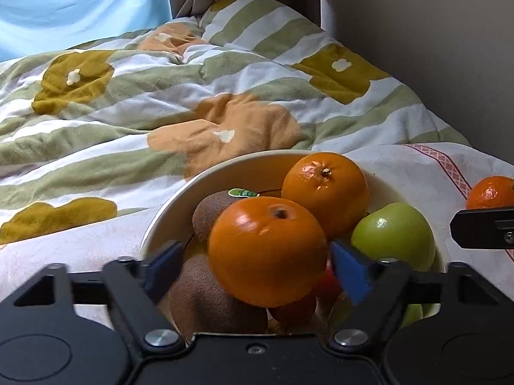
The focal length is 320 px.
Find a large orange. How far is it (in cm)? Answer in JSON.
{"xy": [267, 245], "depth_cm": 12.1}
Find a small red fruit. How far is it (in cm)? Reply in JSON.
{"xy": [296, 313], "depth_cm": 16.3}
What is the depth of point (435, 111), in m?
0.828
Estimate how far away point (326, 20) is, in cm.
118.9
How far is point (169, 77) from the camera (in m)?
0.661
